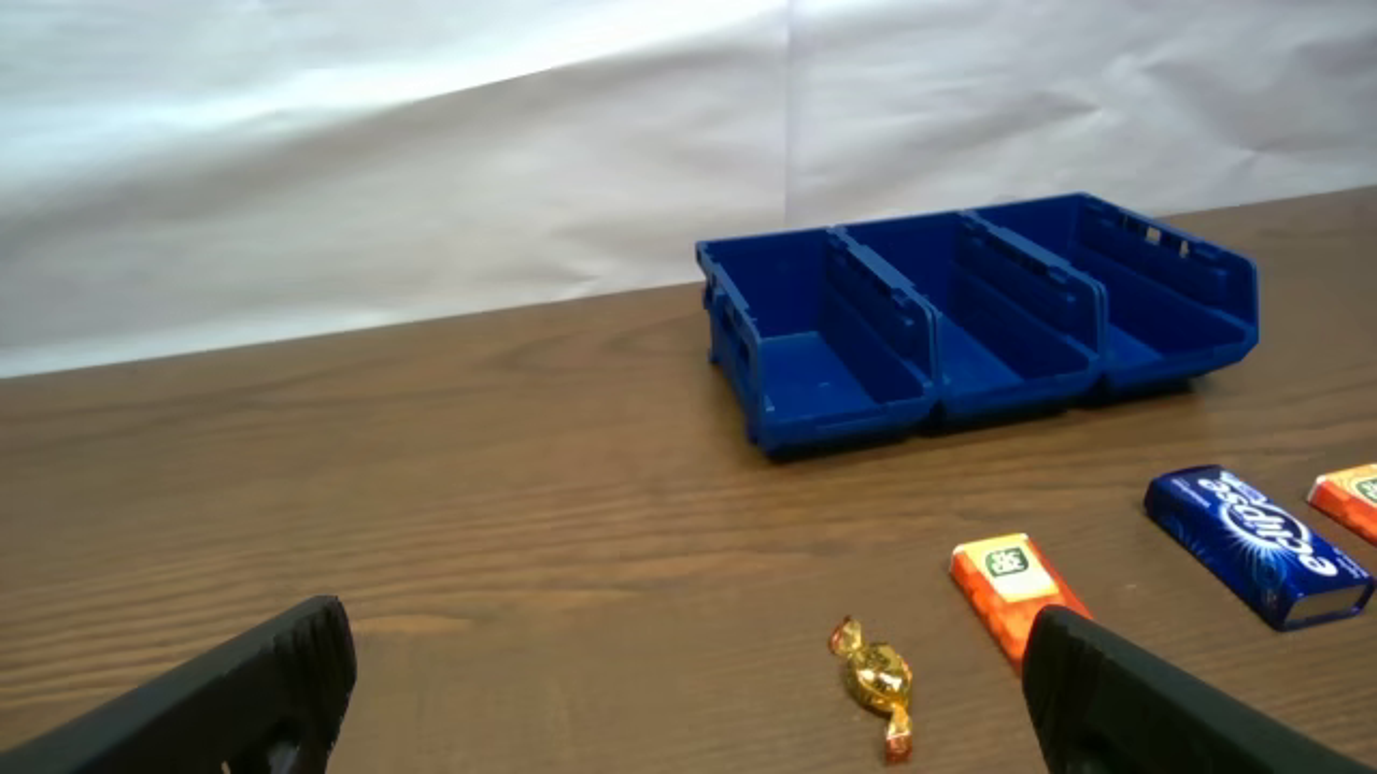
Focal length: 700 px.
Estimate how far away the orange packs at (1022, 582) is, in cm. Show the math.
True span ≈ 3.8 cm
Opposite edges: (978, 613), (1049, 564)
Span in pixels = sqrt((1049 - 978)^2 + (613 - 564)^2) = 86 px
Depth = focal length * true span / span in pixels = 700 * 3.8 / 86 = 30.9 cm
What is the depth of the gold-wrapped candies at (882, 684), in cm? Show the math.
True span ≈ 2.3 cm
Opposite edges: (856, 700), (908, 670)
Span in pixels = sqrt((908 - 856)^2 + (700 - 670)^2) = 60 px
Depth = focal length * true span / span in pixels = 700 * 2.3 / 60 = 26.8 cm
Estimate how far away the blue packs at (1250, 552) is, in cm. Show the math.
True span ≈ 4.2 cm
Opposite edges: (1226, 583), (1285, 510)
Span in pixels = sqrt((1285 - 1226)^2 + (583 - 510)^2) = 94 px
Depth = focal length * true span / span in pixels = 700 * 4.2 / 94 = 31.3 cm
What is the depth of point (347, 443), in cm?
45.2
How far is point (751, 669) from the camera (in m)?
0.286
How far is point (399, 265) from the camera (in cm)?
57.6
